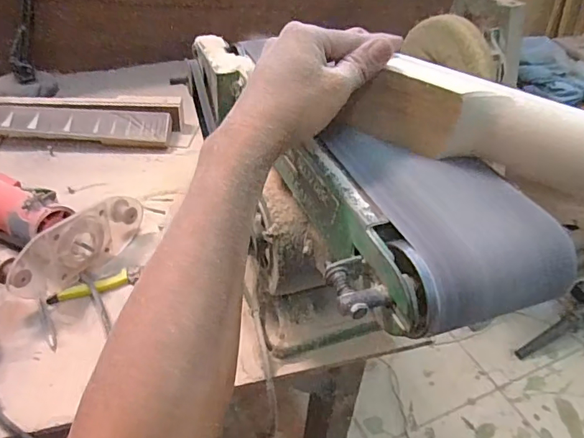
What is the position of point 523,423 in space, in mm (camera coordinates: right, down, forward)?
(573, 510, 1238)

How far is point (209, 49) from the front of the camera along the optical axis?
52.7 cm

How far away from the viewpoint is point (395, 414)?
1228 millimetres

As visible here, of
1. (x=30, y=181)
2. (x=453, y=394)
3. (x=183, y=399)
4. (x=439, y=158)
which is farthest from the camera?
(x=453, y=394)

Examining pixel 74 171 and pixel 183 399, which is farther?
pixel 74 171

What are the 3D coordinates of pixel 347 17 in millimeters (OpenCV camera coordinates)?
(144, -535, 1254)

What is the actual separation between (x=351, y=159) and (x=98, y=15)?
0.89 metres

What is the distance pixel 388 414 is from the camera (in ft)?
4.02

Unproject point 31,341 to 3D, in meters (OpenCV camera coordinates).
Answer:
(-0.305, 0.143, 0.528)

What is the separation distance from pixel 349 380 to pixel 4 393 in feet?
1.48

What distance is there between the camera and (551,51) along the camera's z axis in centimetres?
120.0

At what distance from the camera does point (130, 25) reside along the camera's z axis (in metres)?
1.04

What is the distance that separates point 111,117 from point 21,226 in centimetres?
31.1

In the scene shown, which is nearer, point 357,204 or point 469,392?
point 357,204

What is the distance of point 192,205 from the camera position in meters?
0.29

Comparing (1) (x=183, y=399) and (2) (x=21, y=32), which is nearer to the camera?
(1) (x=183, y=399)

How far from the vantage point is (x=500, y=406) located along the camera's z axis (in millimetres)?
1271

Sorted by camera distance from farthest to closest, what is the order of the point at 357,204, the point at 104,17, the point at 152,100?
the point at 104,17 → the point at 152,100 → the point at 357,204

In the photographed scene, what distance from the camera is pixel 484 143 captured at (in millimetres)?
342

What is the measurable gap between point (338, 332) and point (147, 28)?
2.829ft

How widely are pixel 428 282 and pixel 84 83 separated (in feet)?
3.31

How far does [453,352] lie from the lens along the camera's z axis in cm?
136.8

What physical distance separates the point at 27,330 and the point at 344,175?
43.3 centimetres
